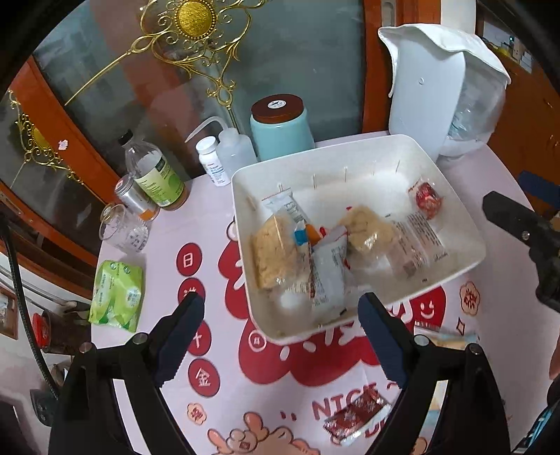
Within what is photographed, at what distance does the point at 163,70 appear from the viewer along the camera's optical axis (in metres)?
0.255

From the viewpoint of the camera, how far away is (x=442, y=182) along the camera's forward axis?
25.5cm

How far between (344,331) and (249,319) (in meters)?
0.138

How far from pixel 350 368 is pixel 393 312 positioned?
0.329ft

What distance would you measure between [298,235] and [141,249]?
1.112 feet

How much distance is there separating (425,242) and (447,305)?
0.372 feet

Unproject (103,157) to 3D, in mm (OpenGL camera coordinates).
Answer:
(-398, 180, -344)

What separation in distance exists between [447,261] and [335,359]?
21.9cm

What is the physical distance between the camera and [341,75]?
34.8 centimetres

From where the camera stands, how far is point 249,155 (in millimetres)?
344

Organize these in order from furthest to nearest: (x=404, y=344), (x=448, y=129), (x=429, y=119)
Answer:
(x=429, y=119) > (x=448, y=129) > (x=404, y=344)

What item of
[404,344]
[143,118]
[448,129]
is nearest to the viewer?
[404,344]

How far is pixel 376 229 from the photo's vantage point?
0.266m

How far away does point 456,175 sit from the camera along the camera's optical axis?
34.6cm

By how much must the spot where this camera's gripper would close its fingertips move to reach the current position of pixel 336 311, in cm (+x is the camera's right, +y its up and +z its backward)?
(7.0, -5.5, -11.3)

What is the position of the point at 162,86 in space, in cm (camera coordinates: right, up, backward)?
(-21.4, 27.8, -28.3)

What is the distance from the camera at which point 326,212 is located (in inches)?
14.07

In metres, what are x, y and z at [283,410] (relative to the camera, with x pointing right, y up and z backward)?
(0.007, -0.239, -0.226)

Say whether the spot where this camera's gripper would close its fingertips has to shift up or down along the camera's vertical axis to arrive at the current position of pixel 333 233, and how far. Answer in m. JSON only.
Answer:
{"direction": "up", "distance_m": 0.039}

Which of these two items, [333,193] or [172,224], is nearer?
[333,193]

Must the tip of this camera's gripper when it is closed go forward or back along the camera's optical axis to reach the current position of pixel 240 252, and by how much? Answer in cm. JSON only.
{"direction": "forward", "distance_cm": 11.8}

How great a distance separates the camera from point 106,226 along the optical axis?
14.17 inches

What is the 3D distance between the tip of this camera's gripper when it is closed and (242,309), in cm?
19.8

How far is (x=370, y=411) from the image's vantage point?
7.71 inches

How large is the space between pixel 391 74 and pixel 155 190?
0.545m

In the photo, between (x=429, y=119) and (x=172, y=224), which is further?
(x=172, y=224)

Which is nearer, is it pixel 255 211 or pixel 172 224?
pixel 255 211
